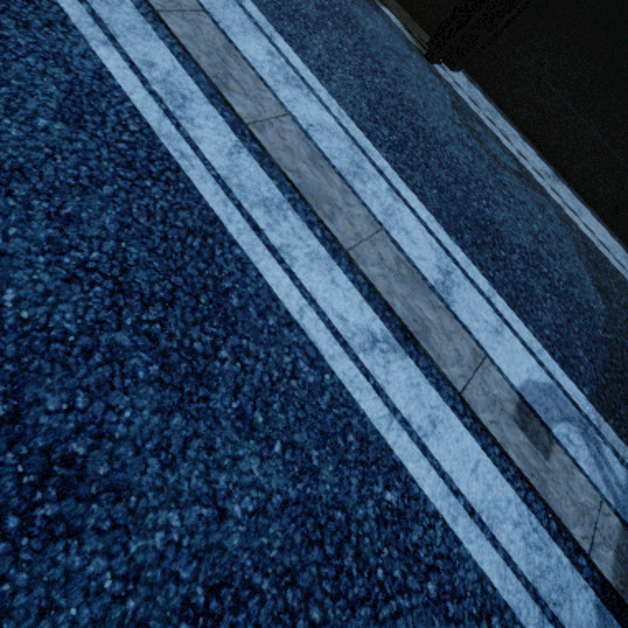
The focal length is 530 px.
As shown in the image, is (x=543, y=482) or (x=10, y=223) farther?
(x=543, y=482)

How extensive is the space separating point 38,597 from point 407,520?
6.22 ft

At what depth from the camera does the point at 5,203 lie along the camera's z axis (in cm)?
245

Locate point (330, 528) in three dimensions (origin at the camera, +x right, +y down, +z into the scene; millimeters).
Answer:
(60, 1031, 2800)

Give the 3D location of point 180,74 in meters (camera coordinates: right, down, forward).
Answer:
(-1.03, -1.84, 3.76)

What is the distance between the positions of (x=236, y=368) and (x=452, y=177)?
372 cm

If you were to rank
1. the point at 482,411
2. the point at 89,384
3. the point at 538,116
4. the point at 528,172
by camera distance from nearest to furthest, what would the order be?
the point at 89,384
the point at 482,411
the point at 528,172
the point at 538,116

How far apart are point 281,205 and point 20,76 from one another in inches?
73.9

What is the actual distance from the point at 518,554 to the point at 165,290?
2609 millimetres

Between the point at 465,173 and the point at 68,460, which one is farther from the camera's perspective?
the point at 465,173

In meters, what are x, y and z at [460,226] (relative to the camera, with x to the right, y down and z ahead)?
(1.37, -0.86, 5.14)

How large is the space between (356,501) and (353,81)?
4176 mm

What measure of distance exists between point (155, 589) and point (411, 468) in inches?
64.6

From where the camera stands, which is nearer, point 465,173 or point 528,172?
point 465,173

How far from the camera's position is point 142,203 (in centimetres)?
297

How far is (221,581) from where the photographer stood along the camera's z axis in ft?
7.75

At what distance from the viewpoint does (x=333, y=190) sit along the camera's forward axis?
4.15 m

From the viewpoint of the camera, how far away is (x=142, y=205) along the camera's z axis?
2965 mm

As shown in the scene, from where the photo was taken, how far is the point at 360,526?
2.91 m

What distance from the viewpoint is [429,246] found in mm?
4633

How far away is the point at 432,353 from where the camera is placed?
3.91 meters

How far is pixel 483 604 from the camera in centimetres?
318

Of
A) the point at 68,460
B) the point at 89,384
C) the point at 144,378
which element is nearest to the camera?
the point at 68,460
